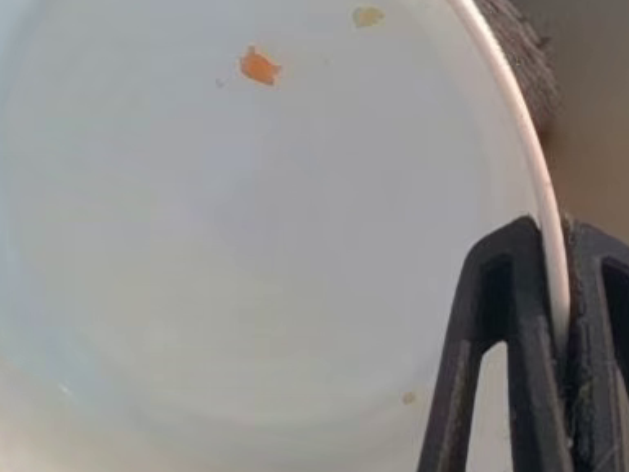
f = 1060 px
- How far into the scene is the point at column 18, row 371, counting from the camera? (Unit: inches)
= 7.5
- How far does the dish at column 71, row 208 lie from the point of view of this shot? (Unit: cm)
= 18.6
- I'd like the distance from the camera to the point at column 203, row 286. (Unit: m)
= 0.185
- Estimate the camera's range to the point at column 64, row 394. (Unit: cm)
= 19.4
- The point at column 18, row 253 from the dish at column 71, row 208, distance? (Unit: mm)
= 13
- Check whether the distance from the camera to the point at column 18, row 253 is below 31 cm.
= Yes.
